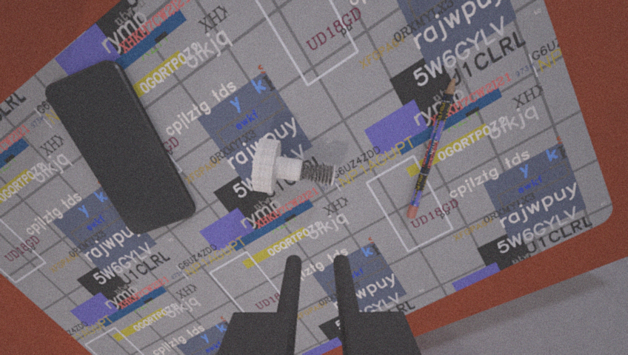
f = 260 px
Query: What depth does the camera see the pencil at (432, 149) at?
Result: 9.4 inches
Query: Depth to the phone at (121, 146), please.
Result: 9.6 inches
Query: Which has the larger distance to the camera, the point at (17, 223) or the bolt at (284, 168)?
Result: The point at (17, 223)
Query: What's the camera depth reading for the point at (403, 175)?
Result: 10.1 inches
Query: What distance separates the point at (237, 73) from the camera?
Result: 9.1 inches
Query: Straight-line distance, the point at (403, 175) to the point at (33, 126)?
Result: 14.3 inches
